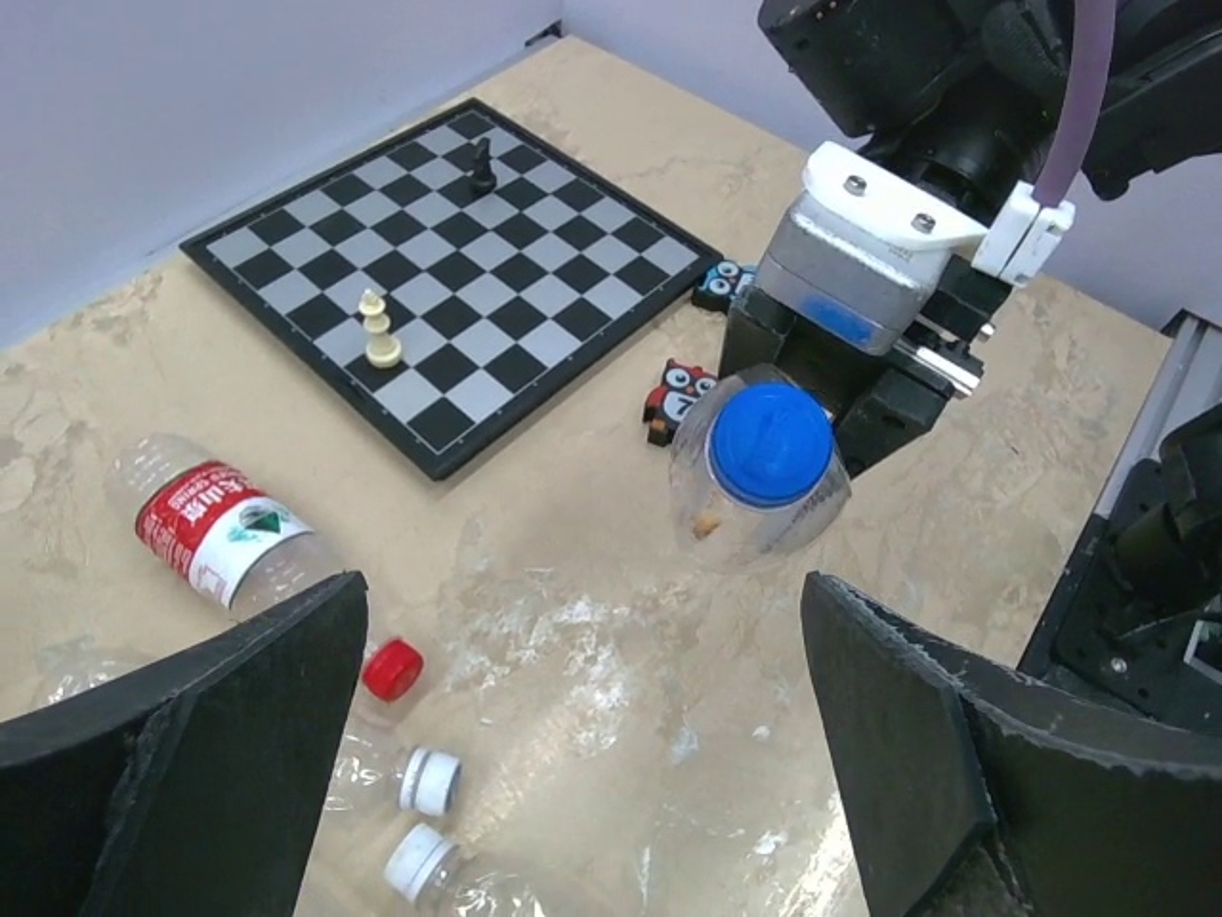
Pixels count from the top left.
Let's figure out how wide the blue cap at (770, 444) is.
From the image, the width of the blue cap at (770, 444) is estimated at 0.031 metres.
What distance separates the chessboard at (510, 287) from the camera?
The camera is separated from the chessboard at (510, 287) by 0.593 metres.
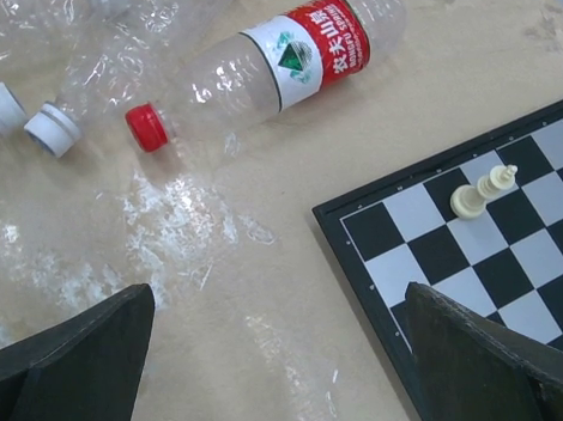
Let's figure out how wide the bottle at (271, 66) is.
From the image, the width of the bottle at (271, 66) is estimated at 0.059 metres.
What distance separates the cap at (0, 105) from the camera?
The camera is separated from the cap at (0, 105) by 0.311 metres.
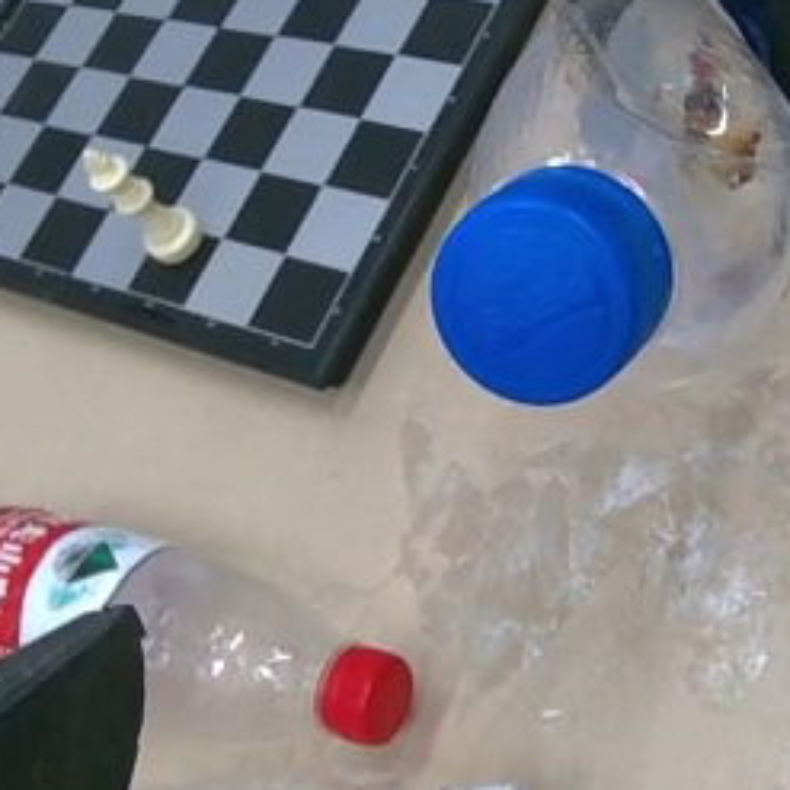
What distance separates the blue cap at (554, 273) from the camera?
The camera is separated from the blue cap at (554, 273) by 0.172 metres.
